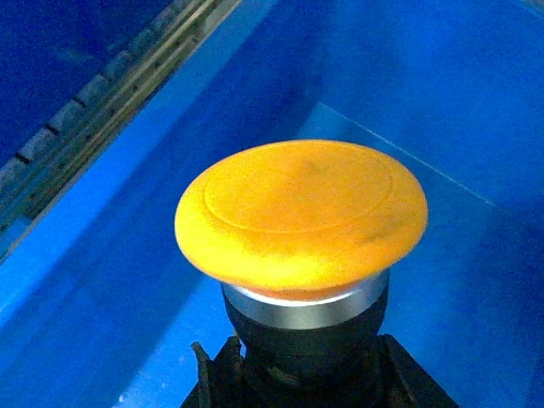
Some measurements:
What is the distance between the camera and the orange-yellow cap at (300, 217)?
A. 3 cm
B. 14 cm
C. 7 cm
D. 2 cm
C

For a 2 cm opening, is the orange-yellow cap at (300, 217) narrow enough?
A. Yes
B. No
B

